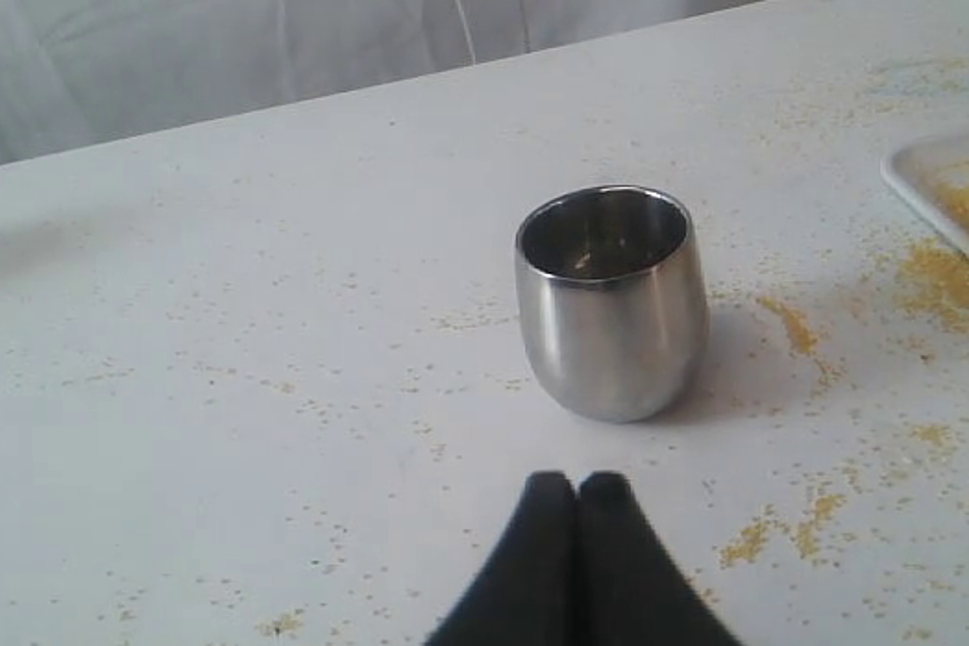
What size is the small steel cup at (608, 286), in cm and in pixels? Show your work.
Actual size ≈ 9.1 cm
Endpoints: (592, 190), (632, 421)
Size in pixels = sqrt((632 - 592)^2 + (421 - 190)^2) = 234 px
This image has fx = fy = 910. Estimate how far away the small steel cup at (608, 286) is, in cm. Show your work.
Depth = focal length * actual size / size in pixels = 910 * 9.1 / 234 = 35.4 cm
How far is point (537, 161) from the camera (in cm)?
54.5
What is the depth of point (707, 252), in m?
0.44
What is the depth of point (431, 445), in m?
0.36
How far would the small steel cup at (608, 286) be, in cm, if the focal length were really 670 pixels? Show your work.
Depth = focal length * actual size / size in pixels = 670 * 9.1 / 234 = 26.1 cm
